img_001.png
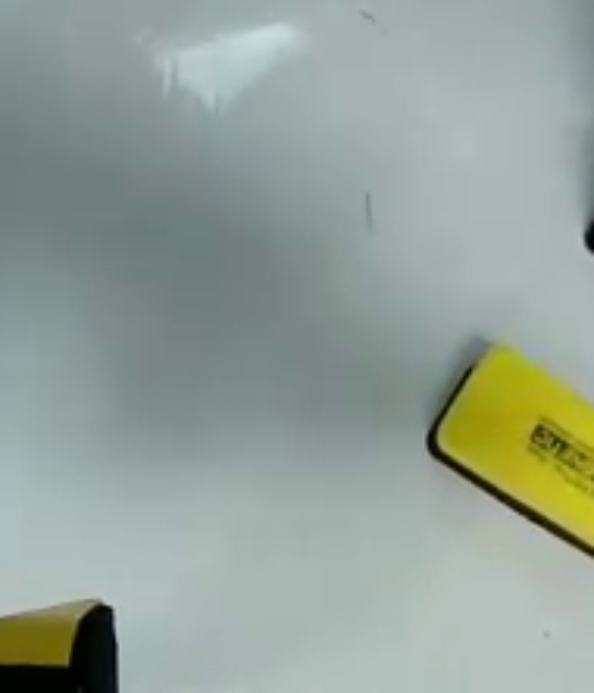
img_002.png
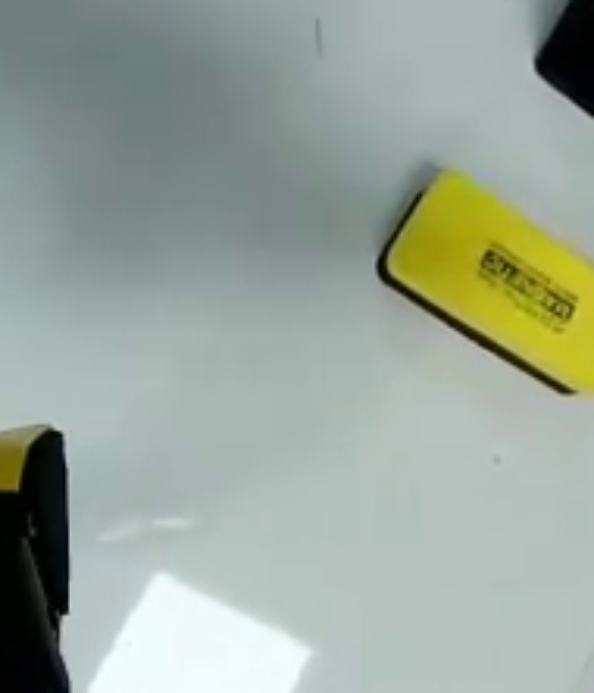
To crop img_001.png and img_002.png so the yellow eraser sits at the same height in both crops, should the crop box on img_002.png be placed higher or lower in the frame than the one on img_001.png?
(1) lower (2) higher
(2)
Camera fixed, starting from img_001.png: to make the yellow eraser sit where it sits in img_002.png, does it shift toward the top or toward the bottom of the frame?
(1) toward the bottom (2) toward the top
(2)
